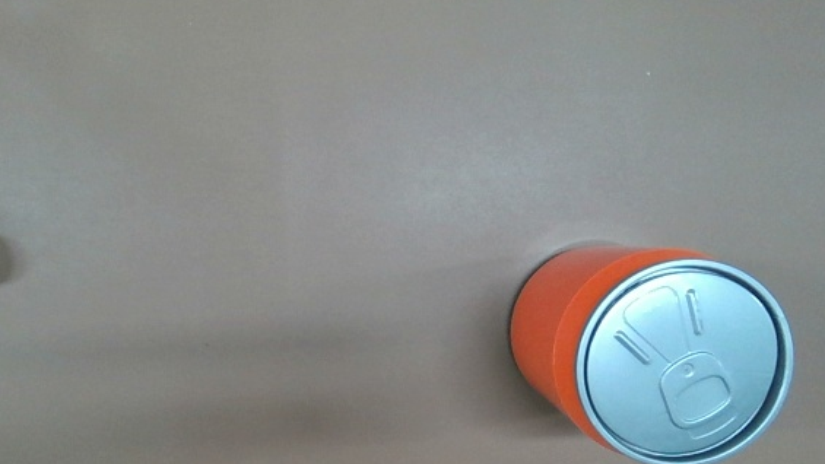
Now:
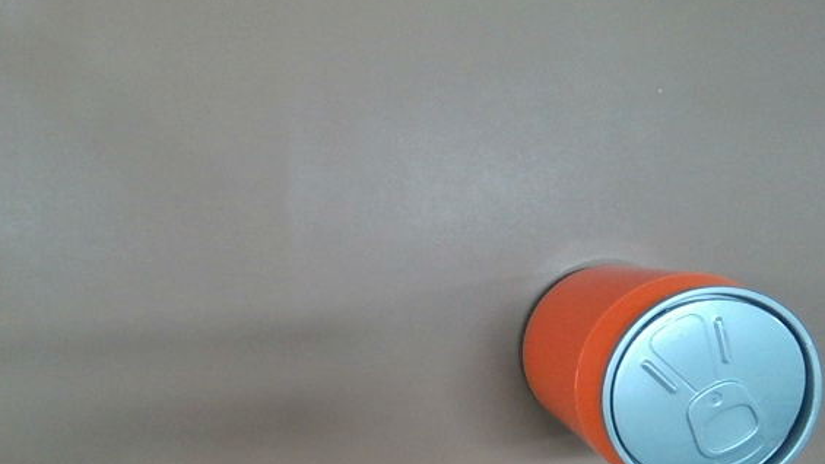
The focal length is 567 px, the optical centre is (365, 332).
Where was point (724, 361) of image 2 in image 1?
[697, 332]
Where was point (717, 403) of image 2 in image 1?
[690, 374]
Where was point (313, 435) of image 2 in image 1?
[305, 411]
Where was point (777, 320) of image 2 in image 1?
[749, 293]
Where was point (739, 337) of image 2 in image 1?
[711, 309]
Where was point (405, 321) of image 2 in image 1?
[395, 301]
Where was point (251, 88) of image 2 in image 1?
[247, 72]
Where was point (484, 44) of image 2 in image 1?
[473, 28]
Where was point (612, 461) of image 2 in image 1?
[588, 431]
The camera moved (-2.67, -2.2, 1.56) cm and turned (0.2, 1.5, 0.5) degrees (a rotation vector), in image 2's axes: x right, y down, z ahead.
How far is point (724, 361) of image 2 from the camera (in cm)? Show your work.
Same point in image 1: (697, 332)
Lens distortion: small
With the camera's turn undone = (697, 332) rotated by (-0.2, -1.5, -0.5) degrees = (677, 331)
Parallax in x = 677 - 724 = -47 px
Pixels from centre = 677 - 365 = 312 px
Depth = (focal length × move right - pixels from centre × move ahead) / parallax = (567 × (-2.67) - 312 × 1.56) / (-47) = (-1513.89 - 486.72) / (-47) = -2000.61 / (-47) = 42.6 cm
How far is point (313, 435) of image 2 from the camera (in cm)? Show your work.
Same point in image 1: (305, 411)
Lens distortion: small
With the camera's turn undone = (305, 411) rotated by (-0.2, -1.5, -0.5) degrees = (291, 414)
Parallax in x = 291 - 313 = -22 px
Pixels from centre = 291 - 365 = -74 px
Depth = (focal length × move right - pixels from centre × move ahead) / parallax = (567 × (-2.67) - (-74) × 1.56) / (-22) = (-1513.89 - (-115.44)) / (-22) = -1398.45 / (-22) = 63.6 cm
